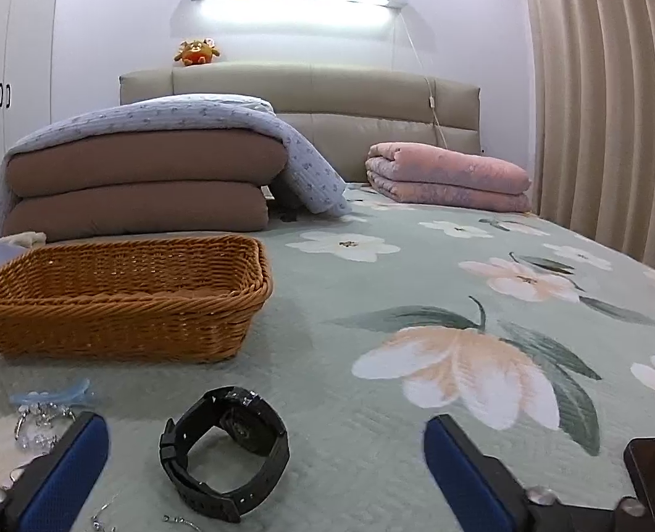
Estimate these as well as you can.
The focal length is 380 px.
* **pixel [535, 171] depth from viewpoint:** 209.1 centimetres
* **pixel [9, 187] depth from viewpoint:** 61.7 centimetres
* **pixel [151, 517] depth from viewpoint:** 13.9 centimetres
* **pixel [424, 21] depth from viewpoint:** 184.3 centimetres
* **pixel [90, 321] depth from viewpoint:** 23.4 centimetres
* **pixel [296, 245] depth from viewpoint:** 64.7 centimetres
